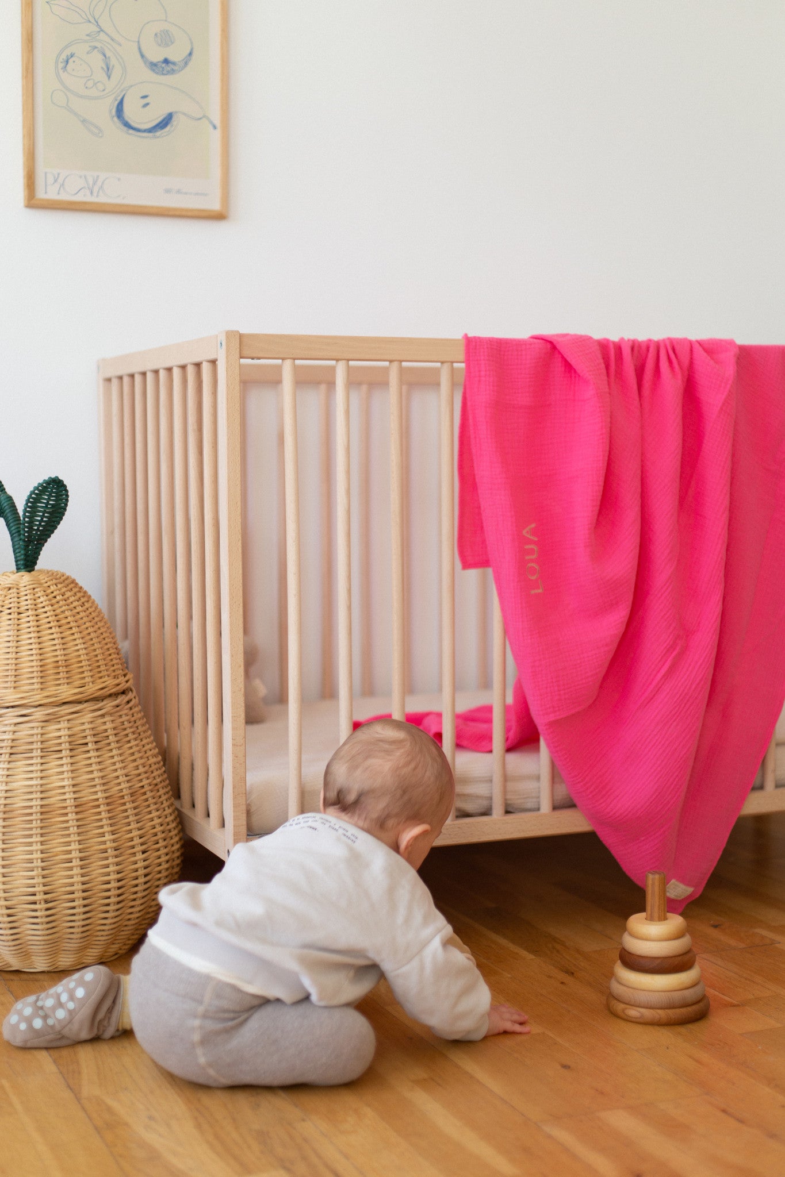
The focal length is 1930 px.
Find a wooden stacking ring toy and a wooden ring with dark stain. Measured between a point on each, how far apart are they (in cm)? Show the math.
Wooden stacking ring toy: at (657, 966), depth ~ 247.9 cm
Wooden ring with dark stain: at (657, 962), depth ~ 247.9 cm
Offset across the image ~ 0.6 cm
Depth offset = 247.9 - 247.9 = 0.0 cm
Distance = sqrt(offset across the image**2 + depth offset**2) = sqrt(0.6**2 + 0.0**2) = 0.6 cm
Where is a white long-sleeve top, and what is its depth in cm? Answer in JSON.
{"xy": [326, 926], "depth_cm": 228.2}
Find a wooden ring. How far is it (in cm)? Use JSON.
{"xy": [659, 1014], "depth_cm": 246.2}
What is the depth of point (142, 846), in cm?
274.8
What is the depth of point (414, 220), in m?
3.445
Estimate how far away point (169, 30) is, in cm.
320.3
